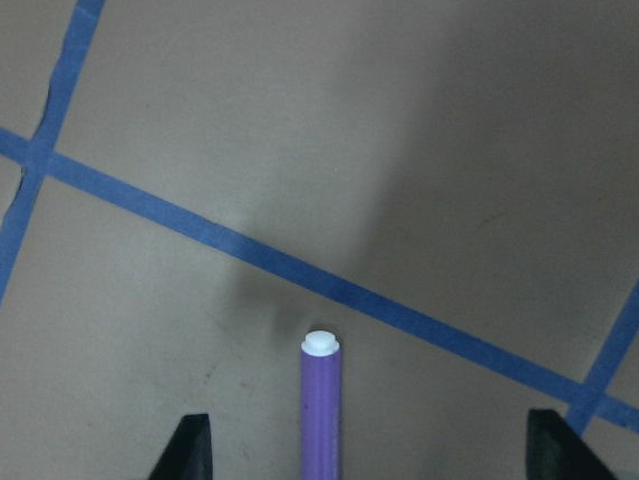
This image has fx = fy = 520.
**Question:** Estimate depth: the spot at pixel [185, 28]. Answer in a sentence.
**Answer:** In camera coordinates, the spot at pixel [185, 28] has a depth of 7.7 inches.

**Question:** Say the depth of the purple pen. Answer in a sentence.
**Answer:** The camera's distance to the purple pen comes out to 8.1 inches.

